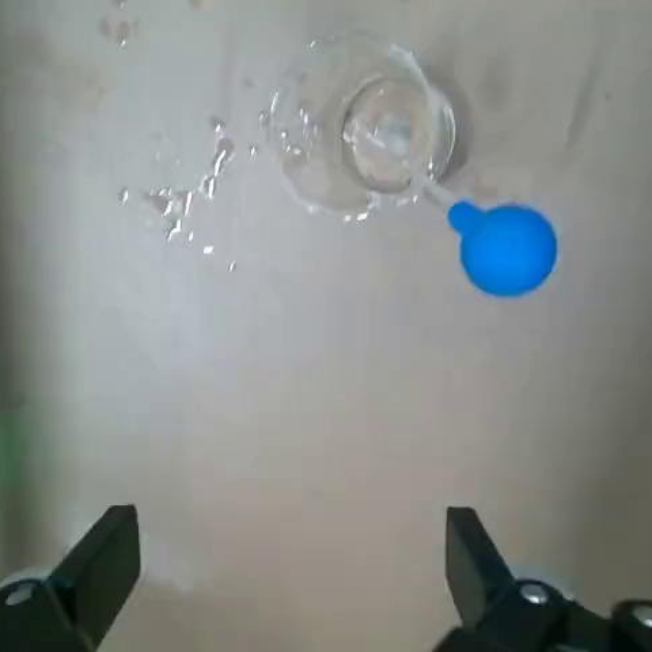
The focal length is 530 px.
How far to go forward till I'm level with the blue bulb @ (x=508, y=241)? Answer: 39 millimeters
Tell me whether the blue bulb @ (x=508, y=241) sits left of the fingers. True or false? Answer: False
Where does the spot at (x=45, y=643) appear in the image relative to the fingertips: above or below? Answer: Below
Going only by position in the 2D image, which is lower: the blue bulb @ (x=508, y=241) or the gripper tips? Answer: The gripper tips
